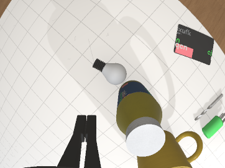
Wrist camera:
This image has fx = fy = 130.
Shift the hand to face the card at x=194, y=45: how much over and up or down? Reply in plain English.
It needs 18.5 cm to the right and 7.5 cm up.
What's the planar correction from the current tool axis to the charger at x=214, y=126? Reply in plain English.
Jog 23.9 cm to the right and 7.0 cm down.
Along the gripper frame's vertical axis, how far is the bulb at x=111, y=71 from where the gripper points? Reply in plain English.
Moving 2.8 cm up aligns it.
Tell me which way, left or right, the TCP should go for the bulb at x=111, y=71. Reply in plain English.
Confirmed: right.
tcp to the bulb at x=111, y=71 along the approach axis, how far
Reply in plain English.
7.8 cm.
